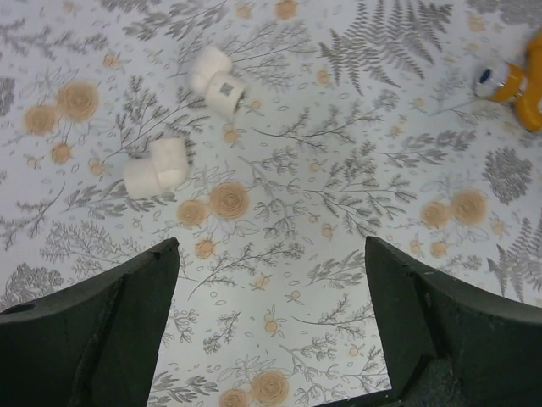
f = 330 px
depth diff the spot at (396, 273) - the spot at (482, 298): 1.1 in.
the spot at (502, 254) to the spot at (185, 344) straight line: 14.1 in.
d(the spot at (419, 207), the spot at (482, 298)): 11.7 in.
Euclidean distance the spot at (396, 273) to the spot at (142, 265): 3.3 in.
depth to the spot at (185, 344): 13.4 in.
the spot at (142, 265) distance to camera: 4.4 in.
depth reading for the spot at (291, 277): 13.7 in.
